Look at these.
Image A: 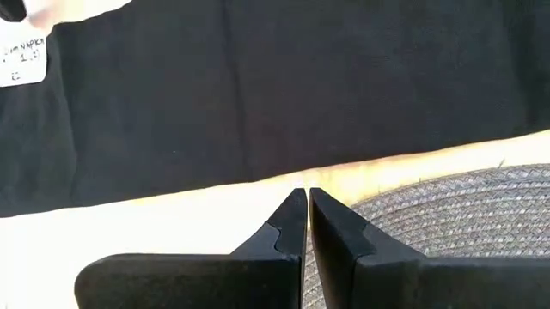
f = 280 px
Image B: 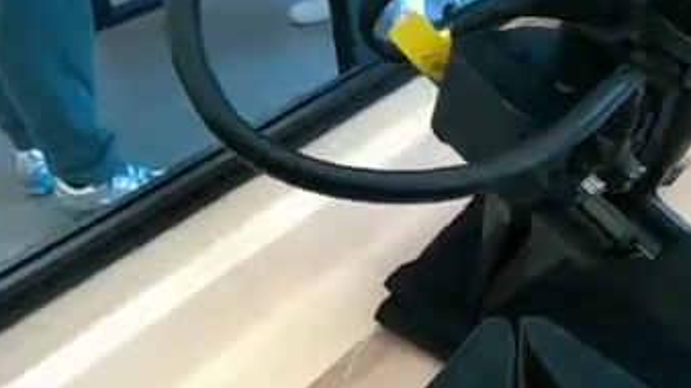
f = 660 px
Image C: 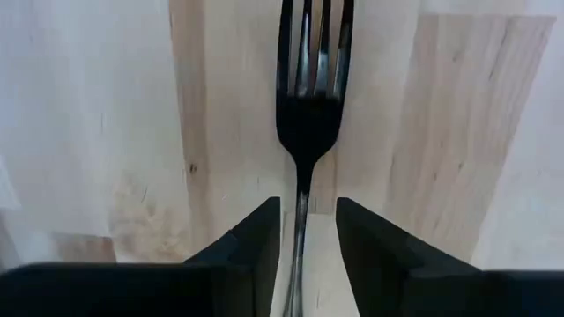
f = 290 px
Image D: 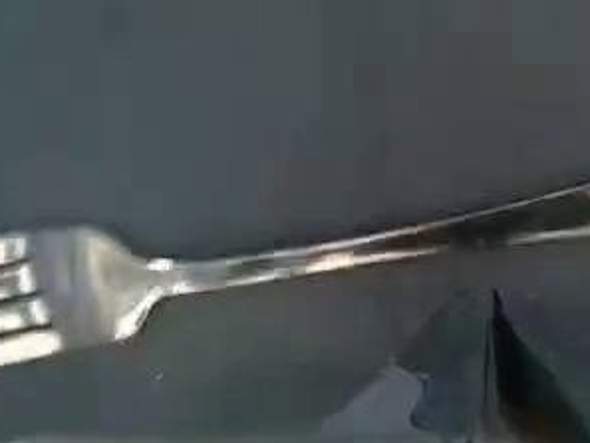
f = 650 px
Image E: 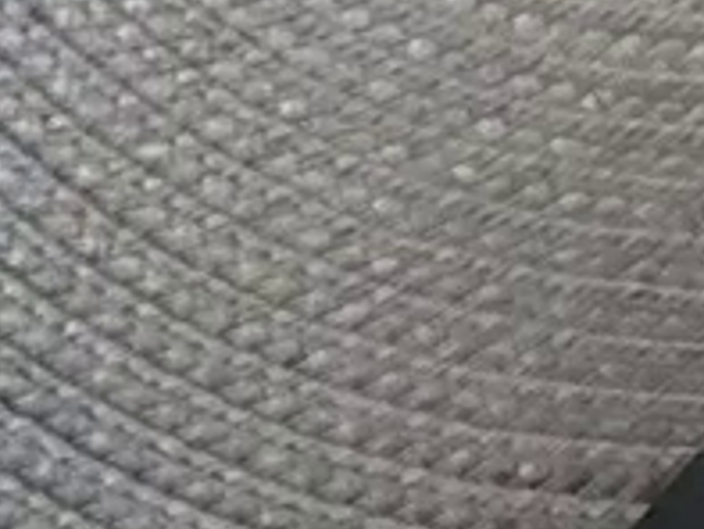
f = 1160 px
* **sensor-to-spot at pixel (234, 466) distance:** 12 centimeters
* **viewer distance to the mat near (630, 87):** 11 centimeters
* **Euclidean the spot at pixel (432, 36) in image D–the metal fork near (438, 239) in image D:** 3 centimeters
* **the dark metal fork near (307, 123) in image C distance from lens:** 11 centimeters
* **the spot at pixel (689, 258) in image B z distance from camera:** 21 centimeters
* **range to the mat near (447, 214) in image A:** 12 centimeters
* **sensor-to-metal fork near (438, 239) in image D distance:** 11 centimeters
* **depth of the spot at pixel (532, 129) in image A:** 11 centimeters
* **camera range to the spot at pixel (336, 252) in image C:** 13 centimeters
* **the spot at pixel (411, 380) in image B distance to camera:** 28 centimeters
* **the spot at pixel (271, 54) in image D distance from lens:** 11 centimeters
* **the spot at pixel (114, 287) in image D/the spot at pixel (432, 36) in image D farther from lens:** the spot at pixel (114, 287) in image D
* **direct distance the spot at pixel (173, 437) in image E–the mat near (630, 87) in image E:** 6 centimeters
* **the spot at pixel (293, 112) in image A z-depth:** 14 centimeters
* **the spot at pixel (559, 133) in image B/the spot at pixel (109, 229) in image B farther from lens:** the spot at pixel (109, 229) in image B
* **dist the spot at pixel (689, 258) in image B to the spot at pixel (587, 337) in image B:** 9 centimeters
